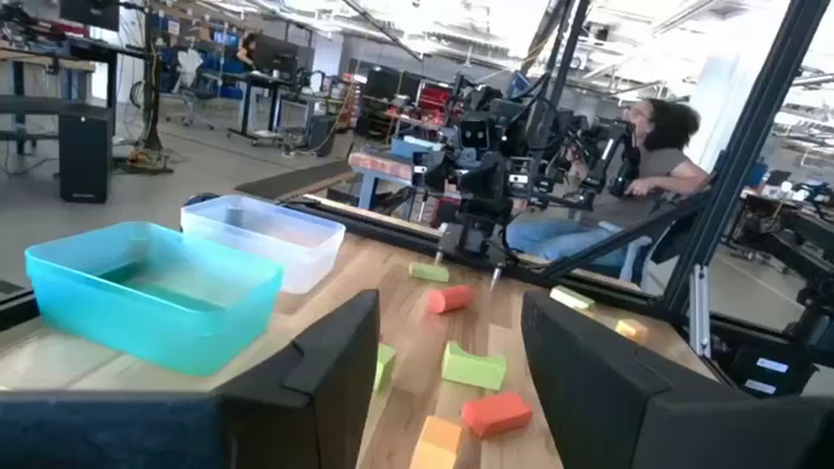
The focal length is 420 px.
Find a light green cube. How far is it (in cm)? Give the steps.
Position in the image: (473, 370)
Endpoints: (443, 358), (505, 374)
Size in the image = sqrt((505 - 443)^2 + (374 - 358)^2) = 64 px
Physical size ≈ 6.4 cm
Distance from the camera = focal length * physical size / size in the image = 420 * 6.4 / 64 = 42.0 cm
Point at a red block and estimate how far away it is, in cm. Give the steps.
Position in the image: (497, 414)
Endpoints: (492, 397), (500, 431)
Size in the image = sqrt((500 - 492)^2 + (431 - 397)^2) = 35 px
Physical size ≈ 3.0 cm
Distance from the camera = focal length * physical size / size in the image = 420 * 3.0 / 35 = 36.0 cm
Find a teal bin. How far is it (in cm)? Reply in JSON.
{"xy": [149, 312], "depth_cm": 33.1}
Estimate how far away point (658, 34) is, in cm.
405.6
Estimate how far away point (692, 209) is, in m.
0.68
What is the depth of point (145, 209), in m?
2.93
